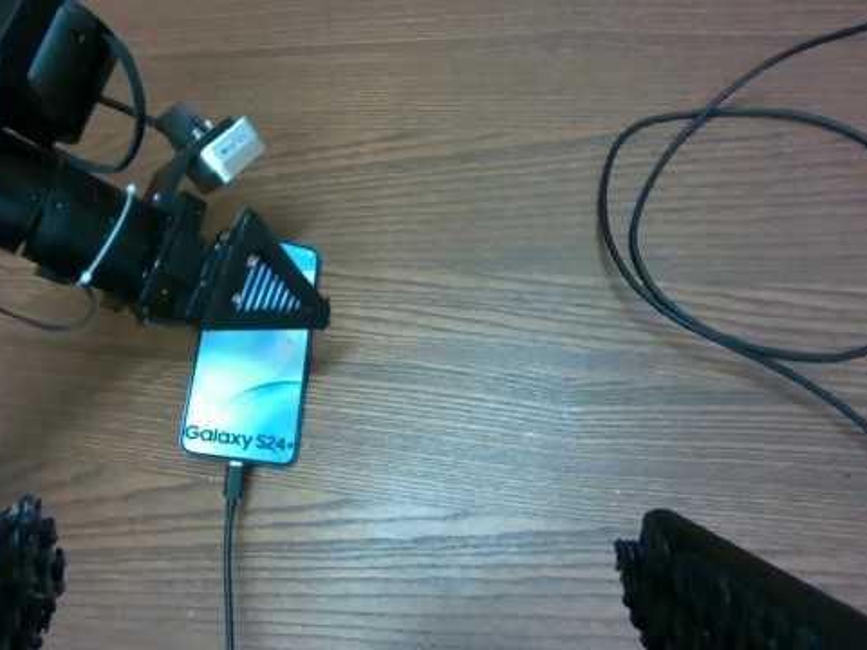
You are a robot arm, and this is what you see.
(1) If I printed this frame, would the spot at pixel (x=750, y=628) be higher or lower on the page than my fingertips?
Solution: lower
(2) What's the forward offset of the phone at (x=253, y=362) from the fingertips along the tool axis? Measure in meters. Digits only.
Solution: 0.285
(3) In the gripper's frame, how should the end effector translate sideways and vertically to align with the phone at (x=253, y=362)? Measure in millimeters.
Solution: 71 left; 122 down
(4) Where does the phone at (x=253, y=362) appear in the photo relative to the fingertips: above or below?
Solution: above
